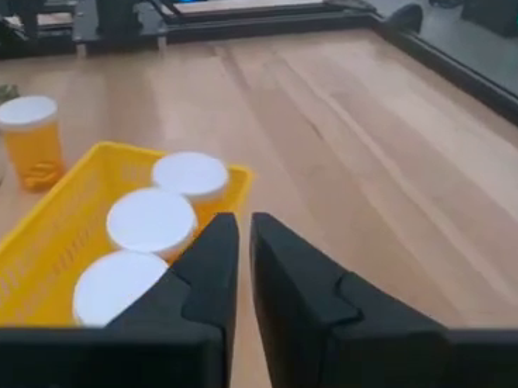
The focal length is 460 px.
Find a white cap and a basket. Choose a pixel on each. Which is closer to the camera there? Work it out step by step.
White cap: pixel (121, 276), depth ~ 20.4 cm
Basket: pixel (14, 293), depth ~ 24.6 cm
Comparison: 20.4 < 24.6
Closer to the camera: white cap
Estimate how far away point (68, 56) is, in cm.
60.5
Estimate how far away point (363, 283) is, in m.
0.070
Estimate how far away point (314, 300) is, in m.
0.066
